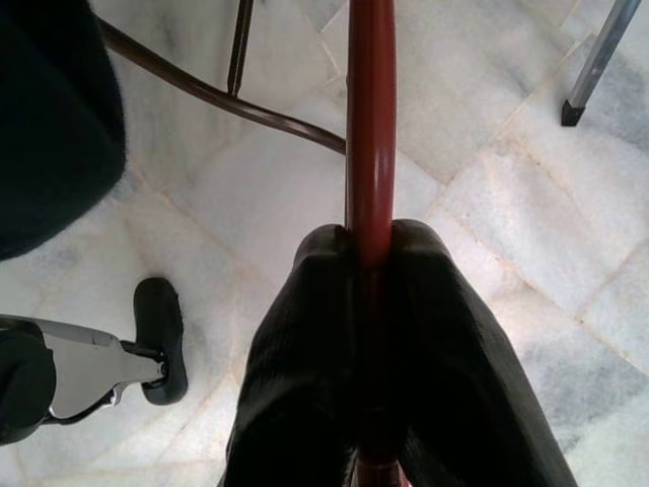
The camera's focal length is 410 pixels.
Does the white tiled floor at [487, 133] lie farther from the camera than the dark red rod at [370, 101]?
Yep.

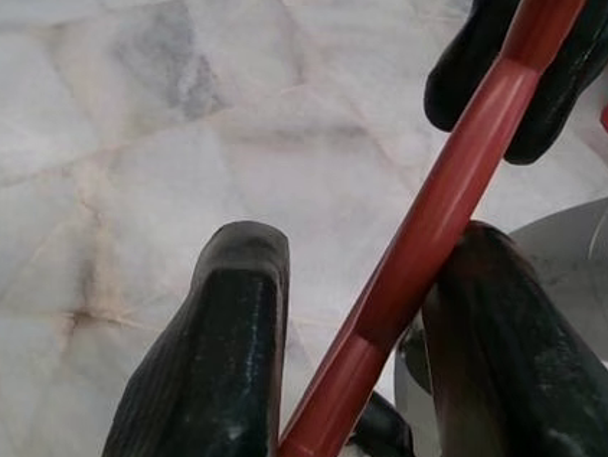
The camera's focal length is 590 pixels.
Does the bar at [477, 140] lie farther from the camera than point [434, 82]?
Nope.

